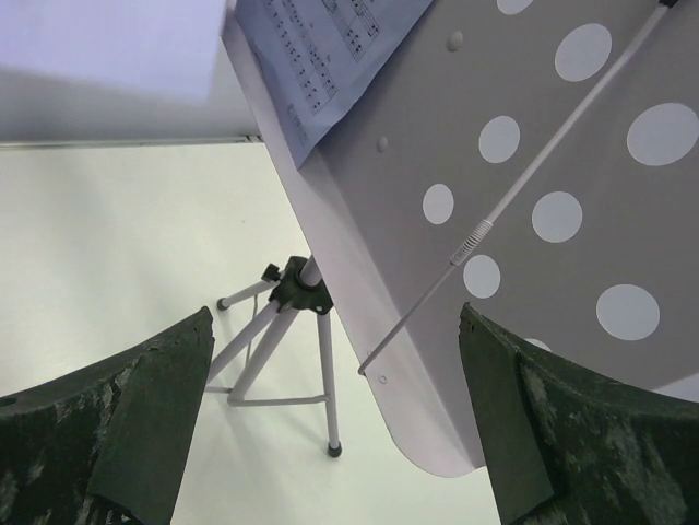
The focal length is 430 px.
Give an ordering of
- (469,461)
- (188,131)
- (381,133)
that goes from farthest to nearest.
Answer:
(188,131) → (381,133) → (469,461)

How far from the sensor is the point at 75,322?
0.572 meters

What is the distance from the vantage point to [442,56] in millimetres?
205

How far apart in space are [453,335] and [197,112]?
2.883ft

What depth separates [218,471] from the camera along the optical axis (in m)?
0.536

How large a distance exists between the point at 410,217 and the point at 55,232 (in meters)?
0.630

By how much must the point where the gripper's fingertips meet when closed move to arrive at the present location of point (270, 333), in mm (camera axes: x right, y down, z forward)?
(-79, 51, 293)

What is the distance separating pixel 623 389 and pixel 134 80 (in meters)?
0.911

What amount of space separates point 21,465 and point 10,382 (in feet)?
1.868

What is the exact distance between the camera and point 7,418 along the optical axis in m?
0.065

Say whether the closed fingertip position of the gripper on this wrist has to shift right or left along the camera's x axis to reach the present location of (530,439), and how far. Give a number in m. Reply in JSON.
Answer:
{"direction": "right", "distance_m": 0.044}

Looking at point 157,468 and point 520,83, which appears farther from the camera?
point 520,83

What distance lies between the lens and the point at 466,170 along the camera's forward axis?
0.199 meters

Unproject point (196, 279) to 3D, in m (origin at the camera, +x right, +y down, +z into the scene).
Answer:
(-0.255, 0.024, 0.696)

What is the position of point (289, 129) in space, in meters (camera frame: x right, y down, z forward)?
(-0.040, -0.087, 0.277)

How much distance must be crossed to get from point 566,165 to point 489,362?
0.091 m

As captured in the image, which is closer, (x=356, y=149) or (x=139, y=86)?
(x=356, y=149)

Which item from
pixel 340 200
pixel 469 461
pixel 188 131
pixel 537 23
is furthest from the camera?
pixel 188 131

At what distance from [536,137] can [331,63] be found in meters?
0.135

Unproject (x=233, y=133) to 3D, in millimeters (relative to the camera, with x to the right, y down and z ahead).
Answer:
(-285, -312, 1020)

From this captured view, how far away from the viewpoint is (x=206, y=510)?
0.504 metres

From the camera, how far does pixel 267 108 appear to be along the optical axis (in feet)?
0.965

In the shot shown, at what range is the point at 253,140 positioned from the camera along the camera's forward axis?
1.026m

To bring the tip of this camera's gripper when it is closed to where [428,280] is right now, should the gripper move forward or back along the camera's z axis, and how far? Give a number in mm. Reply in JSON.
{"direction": "forward", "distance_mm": 72}

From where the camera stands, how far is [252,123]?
102.8cm

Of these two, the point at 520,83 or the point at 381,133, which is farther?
the point at 381,133

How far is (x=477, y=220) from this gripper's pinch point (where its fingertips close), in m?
0.088
